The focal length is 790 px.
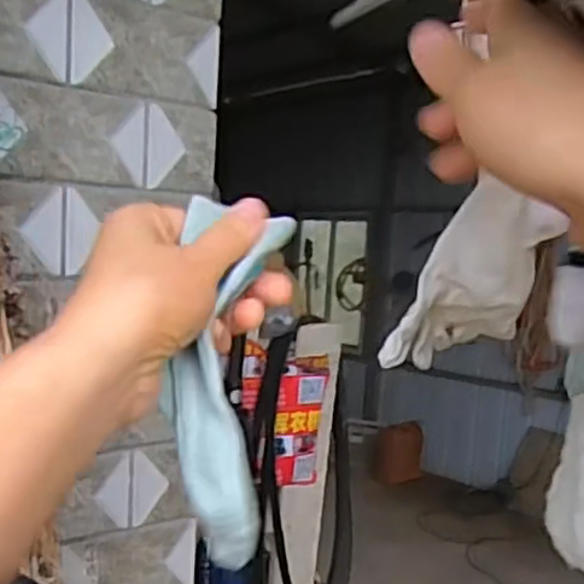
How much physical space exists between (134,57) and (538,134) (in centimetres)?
71.1

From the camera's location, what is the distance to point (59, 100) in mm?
843

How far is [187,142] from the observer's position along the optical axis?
951 millimetres

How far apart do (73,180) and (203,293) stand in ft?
1.930

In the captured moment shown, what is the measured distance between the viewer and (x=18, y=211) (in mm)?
821

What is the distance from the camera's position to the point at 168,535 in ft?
3.180

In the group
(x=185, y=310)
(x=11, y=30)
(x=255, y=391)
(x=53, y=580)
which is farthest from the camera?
(x=255, y=391)

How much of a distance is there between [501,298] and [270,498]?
951 millimetres

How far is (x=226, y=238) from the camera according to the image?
349mm

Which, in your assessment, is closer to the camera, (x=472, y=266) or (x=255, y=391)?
(x=472, y=266)

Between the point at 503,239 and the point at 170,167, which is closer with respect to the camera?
the point at 503,239

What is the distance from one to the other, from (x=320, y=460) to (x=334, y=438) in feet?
0.205

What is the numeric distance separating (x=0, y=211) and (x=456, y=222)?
55.8 centimetres

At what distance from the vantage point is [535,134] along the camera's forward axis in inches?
10.40

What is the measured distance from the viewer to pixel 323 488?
145.3 centimetres

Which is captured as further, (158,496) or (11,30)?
(158,496)

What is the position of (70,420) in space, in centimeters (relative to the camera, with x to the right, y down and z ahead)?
(-7.7, 4.5, 26.6)

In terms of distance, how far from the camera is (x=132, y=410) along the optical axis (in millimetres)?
299

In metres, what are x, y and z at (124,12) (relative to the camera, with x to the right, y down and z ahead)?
(-0.186, -0.308, 0.883)

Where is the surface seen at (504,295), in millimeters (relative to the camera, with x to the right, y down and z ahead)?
(106, 2, 407)

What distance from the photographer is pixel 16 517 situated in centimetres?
25.0

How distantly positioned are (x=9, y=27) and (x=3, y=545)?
67.7 centimetres

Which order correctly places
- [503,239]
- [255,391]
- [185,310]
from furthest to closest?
[255,391] → [503,239] → [185,310]
